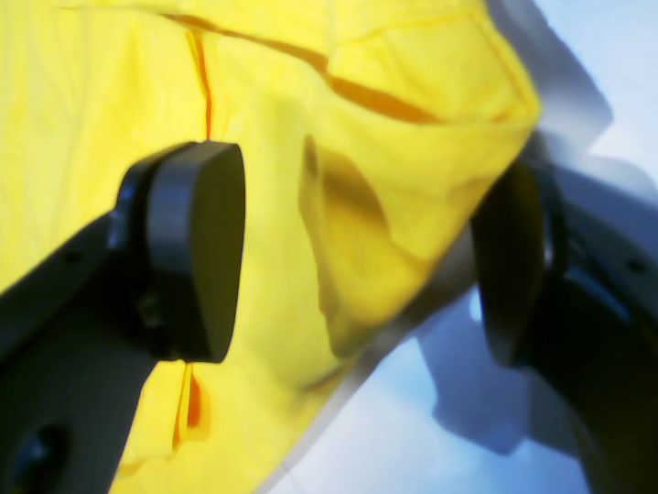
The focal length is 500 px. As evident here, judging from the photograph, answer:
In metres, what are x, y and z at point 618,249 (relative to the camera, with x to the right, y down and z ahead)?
(0.043, 0.000, 0.073)

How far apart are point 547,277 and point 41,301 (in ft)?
0.240

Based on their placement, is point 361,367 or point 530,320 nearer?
point 530,320

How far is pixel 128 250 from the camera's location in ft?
0.272

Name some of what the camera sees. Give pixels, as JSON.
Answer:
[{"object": "shirt", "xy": [396, 171]}]

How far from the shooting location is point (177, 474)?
23.1 centimetres

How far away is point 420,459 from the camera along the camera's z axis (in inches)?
5.71

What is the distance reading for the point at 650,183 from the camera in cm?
9.2

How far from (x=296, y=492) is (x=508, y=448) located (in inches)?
3.71

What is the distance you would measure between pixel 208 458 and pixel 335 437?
3.04 inches

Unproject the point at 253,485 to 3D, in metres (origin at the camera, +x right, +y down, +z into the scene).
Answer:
(-0.029, 0.095, 0.205)

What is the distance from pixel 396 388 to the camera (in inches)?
5.64

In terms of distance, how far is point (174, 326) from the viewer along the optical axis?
9.0cm

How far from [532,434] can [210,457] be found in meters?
0.143

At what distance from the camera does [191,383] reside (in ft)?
0.677

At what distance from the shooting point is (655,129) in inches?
3.49

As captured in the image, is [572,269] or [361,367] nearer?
[572,269]
